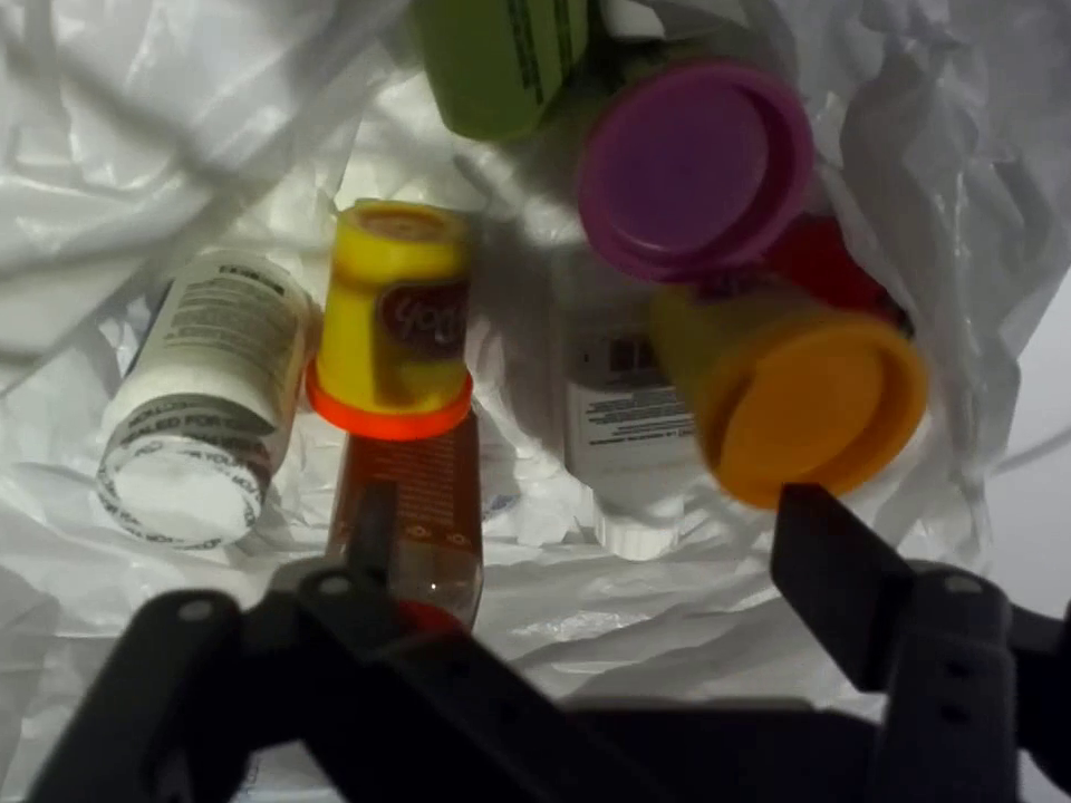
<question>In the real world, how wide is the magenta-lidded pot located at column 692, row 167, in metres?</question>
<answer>0.051 m</answer>
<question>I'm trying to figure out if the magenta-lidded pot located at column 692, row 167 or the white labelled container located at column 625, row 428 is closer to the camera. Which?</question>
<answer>The magenta-lidded pot is nearer.</answer>
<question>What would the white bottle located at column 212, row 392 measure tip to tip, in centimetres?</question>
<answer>I'd guess 8.9 cm.</answer>
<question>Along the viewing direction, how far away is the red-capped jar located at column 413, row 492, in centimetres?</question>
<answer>Somewhere near 23.9 cm.</answer>
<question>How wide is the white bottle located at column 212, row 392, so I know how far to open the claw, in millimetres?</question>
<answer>I'd put it at 44 mm.</answer>
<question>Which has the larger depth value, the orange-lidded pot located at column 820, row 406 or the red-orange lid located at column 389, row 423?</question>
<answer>The red-orange lid is farther.</answer>
